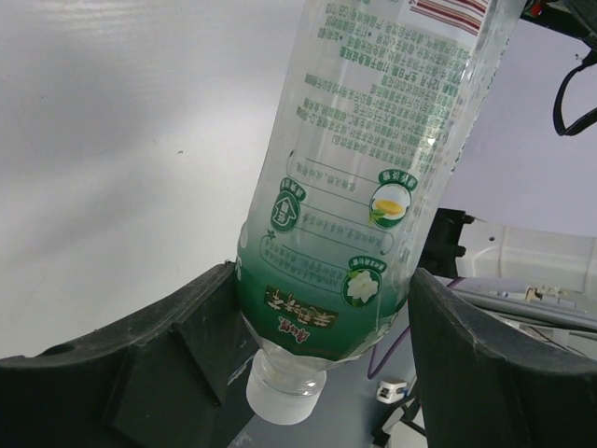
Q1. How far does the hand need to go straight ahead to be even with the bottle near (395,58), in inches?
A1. 0.8 inches

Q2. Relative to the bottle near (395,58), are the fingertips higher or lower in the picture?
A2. lower

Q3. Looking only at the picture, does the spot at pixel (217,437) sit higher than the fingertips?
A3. no

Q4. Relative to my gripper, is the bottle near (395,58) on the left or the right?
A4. right

